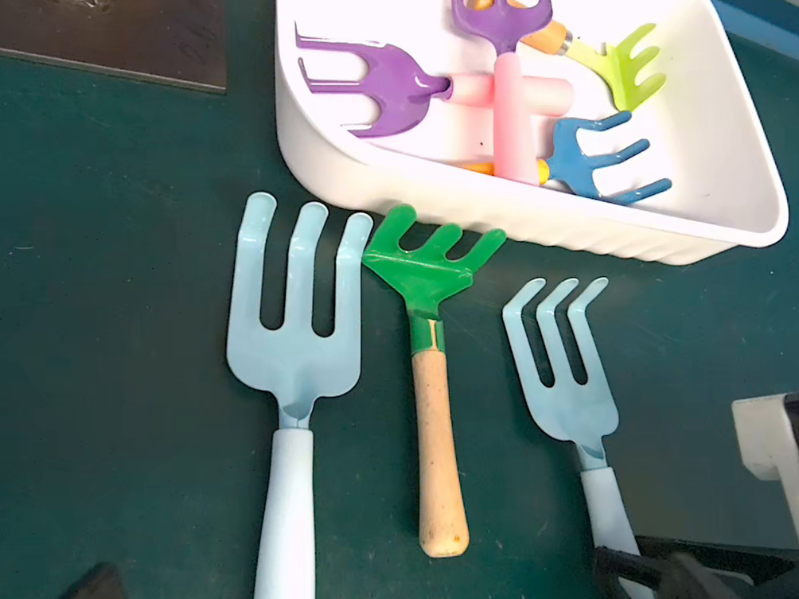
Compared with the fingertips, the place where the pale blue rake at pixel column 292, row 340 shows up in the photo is higher.
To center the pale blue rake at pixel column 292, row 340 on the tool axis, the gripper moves 4.9 centimeters to the left and 6.4 centimeters down.
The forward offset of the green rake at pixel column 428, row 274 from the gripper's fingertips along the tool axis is 19.8 centimeters.
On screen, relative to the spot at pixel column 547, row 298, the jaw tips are lower.
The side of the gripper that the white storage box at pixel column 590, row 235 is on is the right.
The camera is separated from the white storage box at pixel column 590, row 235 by 32.5 centimeters.
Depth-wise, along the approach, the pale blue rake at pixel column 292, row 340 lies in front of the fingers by 14.7 centimeters.
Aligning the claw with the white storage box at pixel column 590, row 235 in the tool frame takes 11.9 centimeters to the right and 5.2 centimeters down.
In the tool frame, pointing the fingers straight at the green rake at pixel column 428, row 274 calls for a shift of 1.9 centimeters to the right and 5.9 centimeters down.
